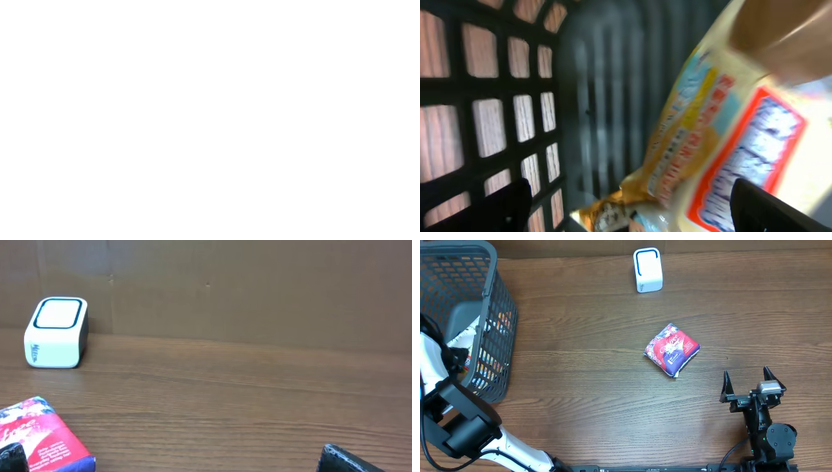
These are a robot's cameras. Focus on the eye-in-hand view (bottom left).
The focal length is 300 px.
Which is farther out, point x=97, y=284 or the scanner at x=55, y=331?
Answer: Point x=97, y=284 sits farther back.
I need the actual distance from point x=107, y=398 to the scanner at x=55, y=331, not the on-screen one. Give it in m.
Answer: roughly 0.150 m
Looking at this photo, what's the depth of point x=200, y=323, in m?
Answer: 0.634 m or so.
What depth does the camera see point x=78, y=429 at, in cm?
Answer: Around 35.9 cm.
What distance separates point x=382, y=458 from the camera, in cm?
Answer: Estimated at 38.0 cm.
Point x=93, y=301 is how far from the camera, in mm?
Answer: It's about 605 mm away.
